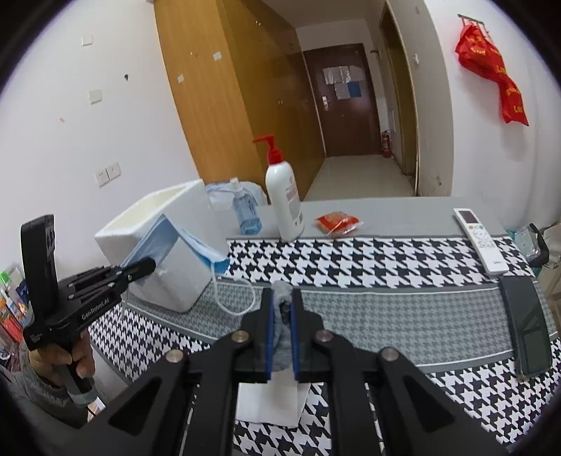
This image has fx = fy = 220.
Prompt: Kindly provide the distance between the spot at pixel (170, 330) and the grey felt cloth @ (282, 337). Give it in inches.
Response: My estimate is 10.8 inches.

Prompt: Any idea how far the spot at pixel (395, 320) is from the spot at pixel (390, 151), in inches?
Response: Roughly 140.4 inches in a straight line.

Prompt: Distance of the grey felt cloth @ (282, 337) from the lens, in inches?
Response: The grey felt cloth @ (282, 337) sits about 3.9 inches away.

Prompt: Which is nearer to us in this shot, the spot at pixel (390, 151) or the spot at pixel (447, 287)?
Response: The spot at pixel (447, 287) is closer to the camera.

Prompt: If I'm looking through this camera, how far away is the spot at pixel (395, 320), in inches?
Response: Roughly 8.6 inches from the viewpoint.

Prompt: Find the depth of the spot at pixel (195, 150). Give it in inches.
Response: About 60.3 inches from the camera.

Prompt: Pick the farther one: the spot at pixel (335, 317) or the spot at pixel (366, 252).
Response: It's the spot at pixel (366, 252).

Prompt: Depth reading at the spot at pixel (170, 330), in inches?
Response: 11.3 inches, roughly.

